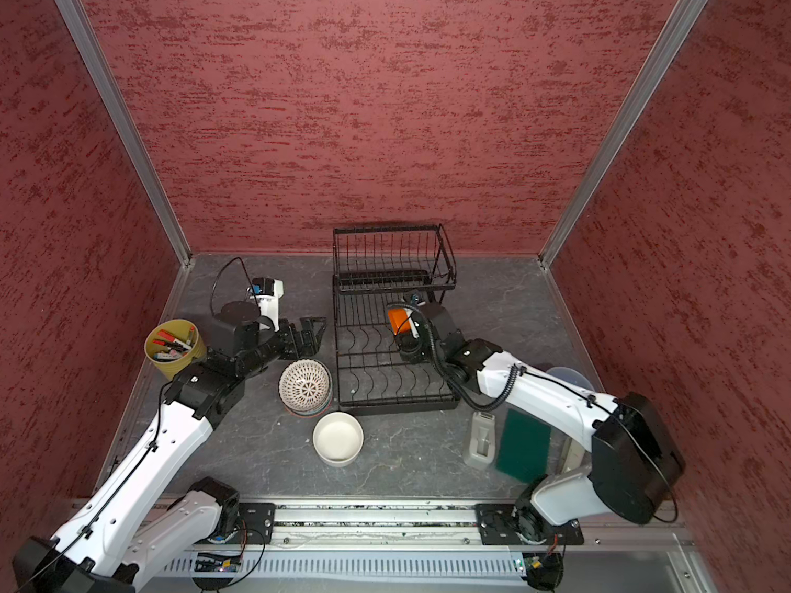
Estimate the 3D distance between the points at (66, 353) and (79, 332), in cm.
5.0
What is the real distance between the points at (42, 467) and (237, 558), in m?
0.397
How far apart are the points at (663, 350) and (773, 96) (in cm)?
48.5
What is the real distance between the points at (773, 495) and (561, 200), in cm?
78.4
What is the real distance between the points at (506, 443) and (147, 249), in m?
1.050
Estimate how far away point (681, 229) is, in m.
0.774
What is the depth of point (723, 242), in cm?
68.7
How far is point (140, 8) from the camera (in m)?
0.752
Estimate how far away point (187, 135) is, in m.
0.960
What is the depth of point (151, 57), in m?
0.821
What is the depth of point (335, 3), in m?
0.741
